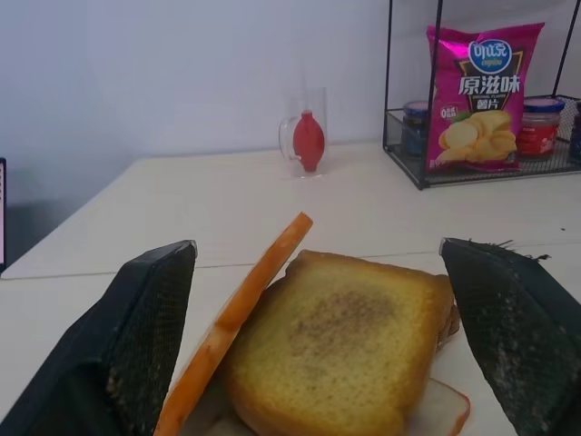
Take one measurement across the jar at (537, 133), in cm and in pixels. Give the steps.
True size: about 9.1 cm
Edge pixels: (532, 159), (545, 97)
Apparent size = sqrt((545 - 532)^2 + (159 - 97)^2) = 63 px
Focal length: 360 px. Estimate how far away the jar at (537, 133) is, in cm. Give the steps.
Distance from the camera = focal length * true size / apparent size = 360 * 9.1 / 63 = 52.0 cm
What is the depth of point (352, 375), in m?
0.180
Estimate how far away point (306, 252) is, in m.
0.289
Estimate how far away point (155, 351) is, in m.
0.072
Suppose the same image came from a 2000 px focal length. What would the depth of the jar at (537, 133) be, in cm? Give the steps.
Distance from the camera = focal length * true size / apparent size = 2000 * 9.1 / 63 = 288.9 cm
